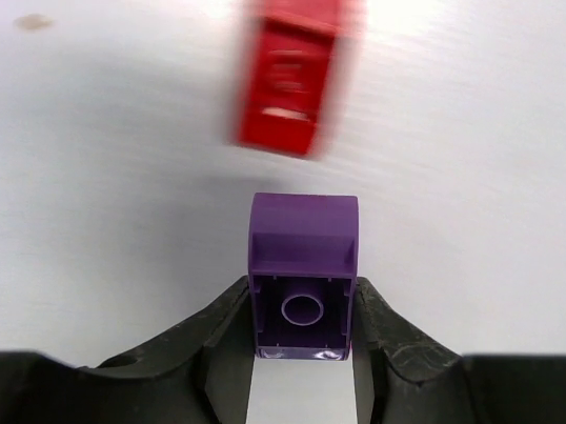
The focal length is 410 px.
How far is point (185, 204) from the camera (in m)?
0.174
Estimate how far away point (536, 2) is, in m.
0.164
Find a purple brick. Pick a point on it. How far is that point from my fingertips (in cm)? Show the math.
Where the fingertips would meet: pixel (304, 286), depth ~ 14.9 cm
Purple brick: pixel (302, 245), depth ~ 12.0 cm
Forward = object depth - fingertip depth = 12.0 - 14.9 = -2.9 cm
Right of the fingertips ~ 0.0 cm
Down from the fingertips ~ -1.5 cm
Straight-line distance = sqrt(forward**2 + right**2 + down**2) = sqrt((-2.9)**2 + 0.0**2 + (-1.5)**2) = 3.3 cm
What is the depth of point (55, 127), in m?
0.152
